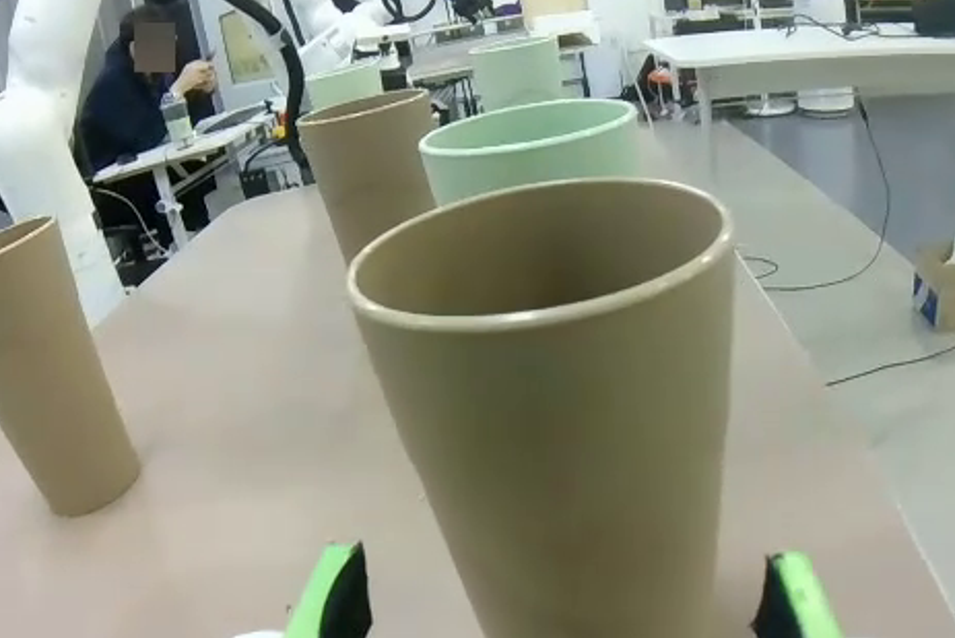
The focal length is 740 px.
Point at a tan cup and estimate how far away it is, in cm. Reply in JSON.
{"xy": [361, 145], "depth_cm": 42.0}
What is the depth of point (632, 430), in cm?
13.8
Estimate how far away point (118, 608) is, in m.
0.297
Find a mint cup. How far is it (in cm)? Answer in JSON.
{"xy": [578, 137], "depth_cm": 24.9}
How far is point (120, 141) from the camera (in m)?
2.650
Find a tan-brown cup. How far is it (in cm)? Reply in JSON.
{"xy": [545, 323], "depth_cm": 12.5}
